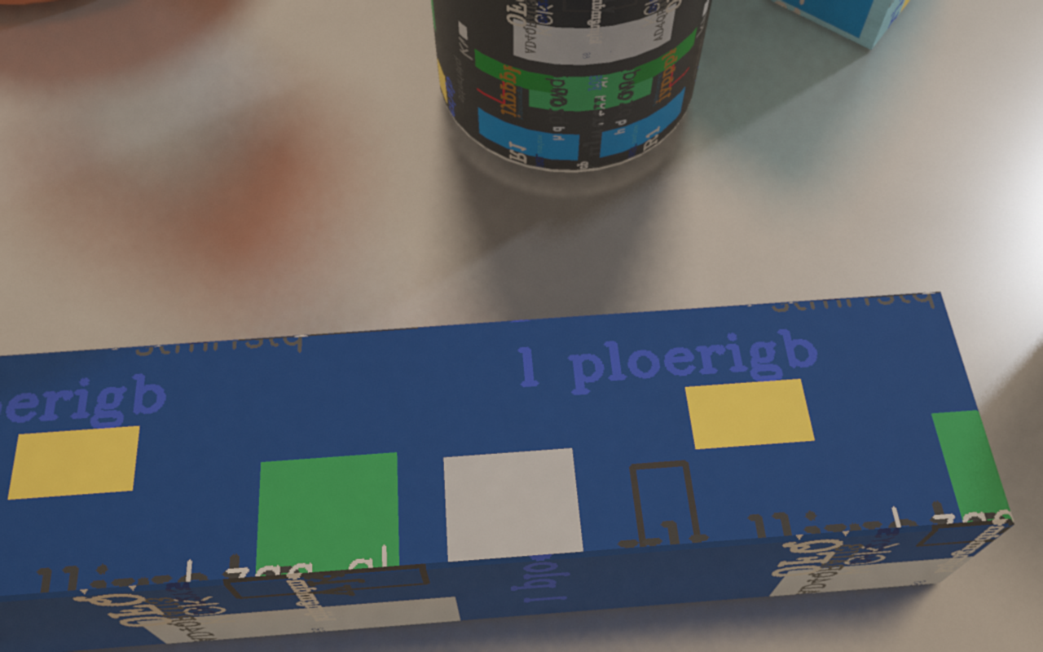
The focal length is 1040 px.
Query: What's the depth to the spot at 682,492?
Options: 9.1 cm | 4.7 cm | 17.8 cm
Result: 17.8 cm
Query: depth of the spot at 473,144
Options: 26.3 cm | 53.9 cm | 110.4 cm
Result: 26.3 cm
Query: How far back from the lens is the spot at 477,418?
Options: 9.2 cm | 36.9 cm | 18.5 cm
Result: 18.5 cm
Query: Range to the spot at 694,55?
Options: 14.8 cm | 39.5 cm | 24.2 cm
Result: 24.2 cm
